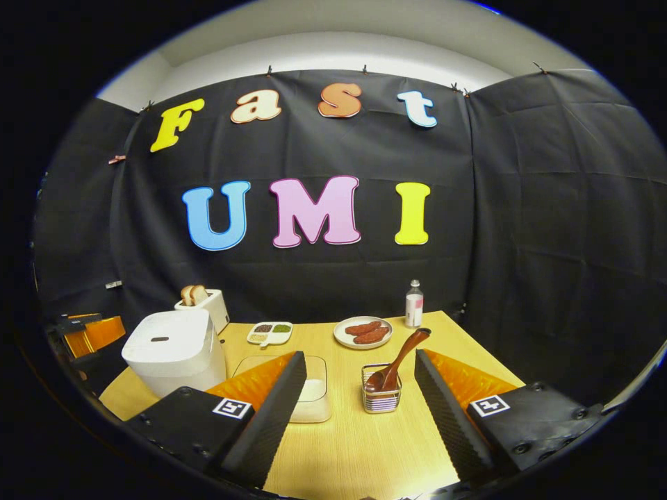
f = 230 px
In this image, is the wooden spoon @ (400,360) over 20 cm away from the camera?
Yes.
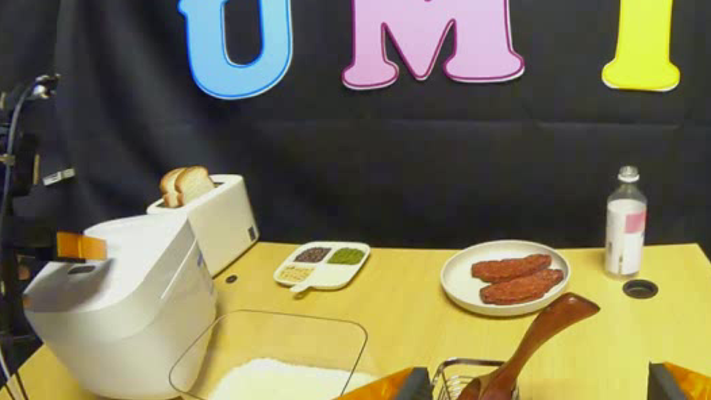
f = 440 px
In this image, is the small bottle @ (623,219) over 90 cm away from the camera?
No.
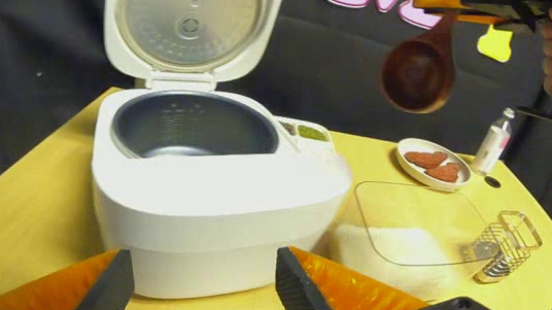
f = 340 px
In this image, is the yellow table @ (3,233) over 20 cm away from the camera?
Yes.
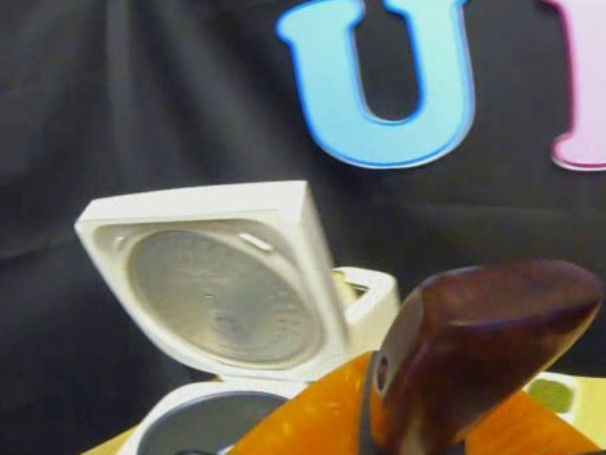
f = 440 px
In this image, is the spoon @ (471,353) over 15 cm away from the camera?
No.
